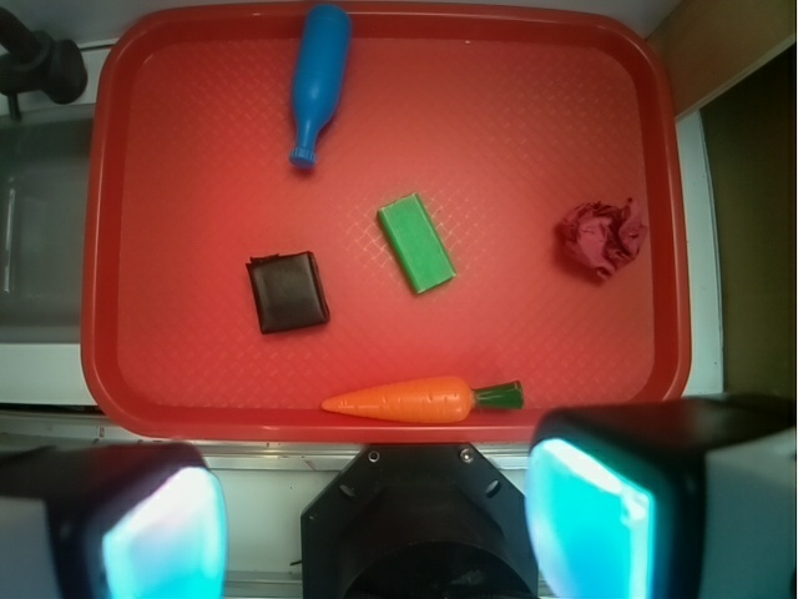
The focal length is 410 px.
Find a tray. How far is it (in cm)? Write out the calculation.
Position in the image: (374, 49)
Opposite edges: (86, 222), (682, 222)
Span in the image = 682 − 86 = 596 px
Actual span ≈ 41.2 cm
Depth = focal length × actual span / span in the image = 410 × 41.2 / 596 = 28.3 cm
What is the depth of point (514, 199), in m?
0.29
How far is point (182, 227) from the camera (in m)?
0.28
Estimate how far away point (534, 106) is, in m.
0.30
